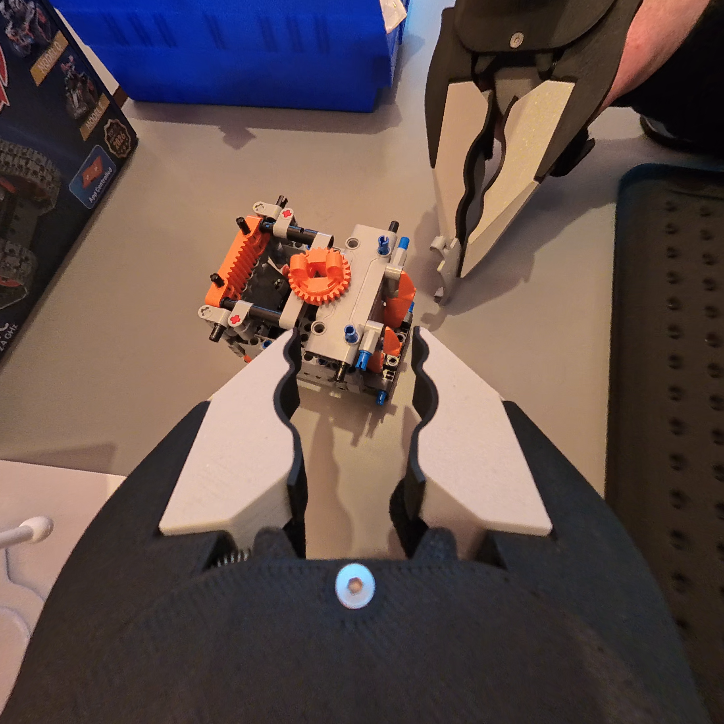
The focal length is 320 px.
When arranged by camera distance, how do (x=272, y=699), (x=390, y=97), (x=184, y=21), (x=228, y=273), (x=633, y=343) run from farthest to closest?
(x=390, y=97) > (x=184, y=21) > (x=633, y=343) > (x=228, y=273) > (x=272, y=699)

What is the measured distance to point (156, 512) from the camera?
6.3 cm

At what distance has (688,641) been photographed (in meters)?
0.166

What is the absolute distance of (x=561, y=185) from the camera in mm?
283

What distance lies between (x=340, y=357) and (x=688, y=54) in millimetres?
267

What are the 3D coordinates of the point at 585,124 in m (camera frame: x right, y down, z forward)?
(0.107, -0.114, 0.155)

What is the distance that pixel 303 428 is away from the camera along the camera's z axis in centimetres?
22.9

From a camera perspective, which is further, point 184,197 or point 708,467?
point 184,197

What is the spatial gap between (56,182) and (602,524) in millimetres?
401

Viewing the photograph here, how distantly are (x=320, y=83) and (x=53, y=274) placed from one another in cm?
29.5

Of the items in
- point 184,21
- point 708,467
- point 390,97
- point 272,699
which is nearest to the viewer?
point 272,699

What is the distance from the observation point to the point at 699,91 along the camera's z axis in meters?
0.204

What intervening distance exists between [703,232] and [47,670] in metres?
0.380

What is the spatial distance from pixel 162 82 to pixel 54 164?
14.4 cm

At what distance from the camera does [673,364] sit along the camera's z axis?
21.1 cm

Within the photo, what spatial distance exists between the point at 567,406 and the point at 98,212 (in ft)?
1.426

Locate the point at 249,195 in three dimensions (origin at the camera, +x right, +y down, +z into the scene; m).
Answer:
(-0.105, -0.155, 0.297)

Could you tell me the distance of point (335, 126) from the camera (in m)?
0.318

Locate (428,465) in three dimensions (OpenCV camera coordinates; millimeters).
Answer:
(15, 24, 73)

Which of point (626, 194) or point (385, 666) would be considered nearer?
point (385, 666)

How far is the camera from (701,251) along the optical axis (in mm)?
234

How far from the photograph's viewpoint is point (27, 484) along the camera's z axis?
0.222 m

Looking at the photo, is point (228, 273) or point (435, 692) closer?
point (435, 692)
